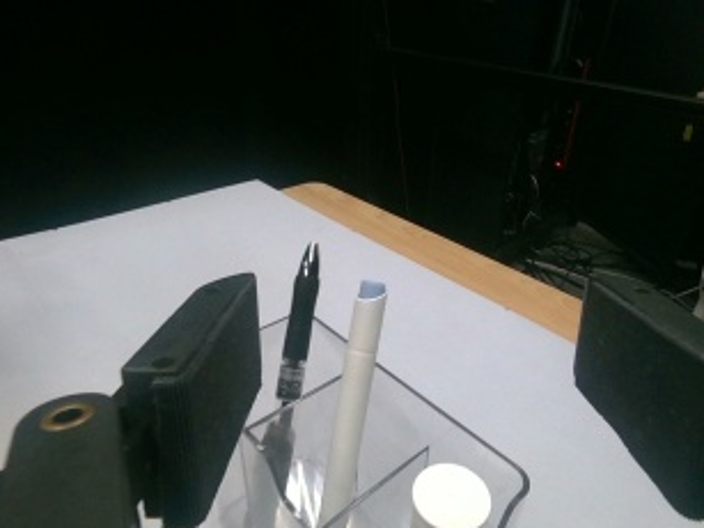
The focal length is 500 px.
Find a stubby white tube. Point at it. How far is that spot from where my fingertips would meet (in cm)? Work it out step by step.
Where the fingertips would meet: at (403, 304), depth ~ 11.2 cm
Stubby white tube: at (450, 503), depth ~ 16.6 cm
Forward = object depth - fingertip depth = 16.6 - 11.2 = 5.4 cm
Right of the fingertips ~ 2.0 cm
Down from the fingertips ~ 7.0 cm
Straight-line distance = sqrt(forward**2 + right**2 + down**2) = sqrt(5.4**2 + 2.0**2 + 7.0**2) = 9.1 cm
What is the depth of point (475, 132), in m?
1.613
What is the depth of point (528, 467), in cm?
29.0
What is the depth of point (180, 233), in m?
0.534
